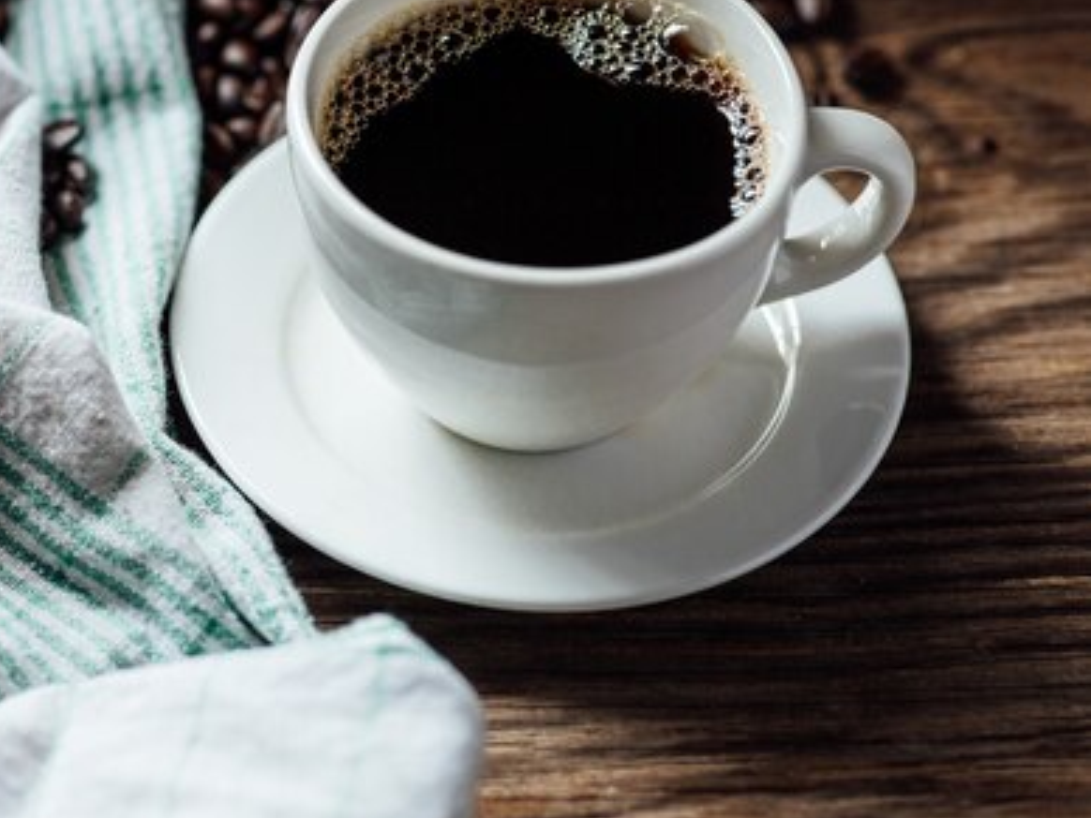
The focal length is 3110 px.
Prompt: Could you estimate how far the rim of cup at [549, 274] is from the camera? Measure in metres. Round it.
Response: 0.55 metres

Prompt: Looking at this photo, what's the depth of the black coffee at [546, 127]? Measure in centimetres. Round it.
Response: 60 centimetres

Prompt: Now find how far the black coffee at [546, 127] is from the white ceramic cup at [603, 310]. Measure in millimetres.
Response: 61 millimetres

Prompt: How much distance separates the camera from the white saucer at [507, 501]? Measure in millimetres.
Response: 595 millimetres

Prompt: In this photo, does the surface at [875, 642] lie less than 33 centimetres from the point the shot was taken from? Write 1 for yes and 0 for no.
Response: 0

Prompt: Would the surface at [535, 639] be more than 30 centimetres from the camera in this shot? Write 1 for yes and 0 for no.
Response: 1

